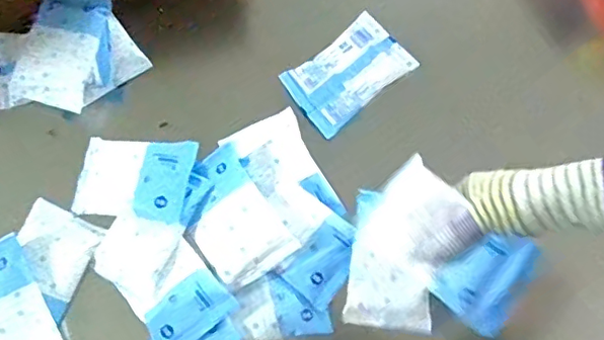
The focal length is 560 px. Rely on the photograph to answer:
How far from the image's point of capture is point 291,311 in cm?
54.9

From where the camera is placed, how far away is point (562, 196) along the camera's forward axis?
1.378 ft

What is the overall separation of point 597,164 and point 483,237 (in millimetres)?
99

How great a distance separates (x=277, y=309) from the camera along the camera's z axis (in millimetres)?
548

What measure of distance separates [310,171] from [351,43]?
15.9 centimetres

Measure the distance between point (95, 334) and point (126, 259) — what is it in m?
0.22

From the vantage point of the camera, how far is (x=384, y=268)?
0.55 metres

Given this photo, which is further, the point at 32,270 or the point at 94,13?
the point at 94,13

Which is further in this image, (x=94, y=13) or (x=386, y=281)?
(x=94, y=13)

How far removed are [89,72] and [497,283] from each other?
467 millimetres

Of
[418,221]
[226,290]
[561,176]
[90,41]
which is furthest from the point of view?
[90,41]

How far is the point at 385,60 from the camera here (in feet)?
2.07

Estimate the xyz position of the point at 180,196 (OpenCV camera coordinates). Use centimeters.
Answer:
(-12.1, 2.7, 56.3)

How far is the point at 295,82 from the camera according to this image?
2.049ft

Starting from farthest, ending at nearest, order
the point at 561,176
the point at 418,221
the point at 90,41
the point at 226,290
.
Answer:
the point at 90,41
the point at 226,290
the point at 418,221
the point at 561,176

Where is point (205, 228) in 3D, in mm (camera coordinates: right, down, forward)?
(-96, 58, 557)

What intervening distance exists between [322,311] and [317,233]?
0.08 metres

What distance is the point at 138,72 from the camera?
2.139ft

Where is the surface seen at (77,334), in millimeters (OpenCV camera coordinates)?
(-282, 207, 708)

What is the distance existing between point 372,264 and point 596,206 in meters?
0.21

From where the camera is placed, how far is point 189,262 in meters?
0.56

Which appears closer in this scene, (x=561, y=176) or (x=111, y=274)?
(x=561, y=176)

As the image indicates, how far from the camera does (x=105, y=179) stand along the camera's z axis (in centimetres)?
59.3
